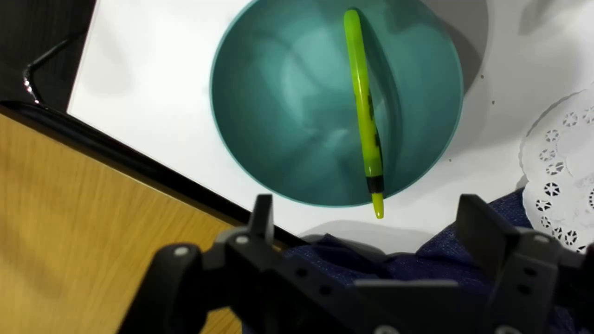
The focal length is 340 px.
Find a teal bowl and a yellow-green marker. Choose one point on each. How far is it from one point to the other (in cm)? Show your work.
Teal bowl: pixel (287, 139), depth ≈ 30.2 cm
Yellow-green marker: pixel (362, 92), depth ≈ 24.7 cm
Gap in the image plane ≈ 6.3 cm
Depth gap = 30.2 − 24.7 = 5.5 cm
Distance = √(gap in the image plane² + depth gap²) = √(6.3² + 5.5²) = 8.4 cm
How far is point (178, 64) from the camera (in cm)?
29.1
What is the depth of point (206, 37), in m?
0.277
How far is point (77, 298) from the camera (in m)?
0.476
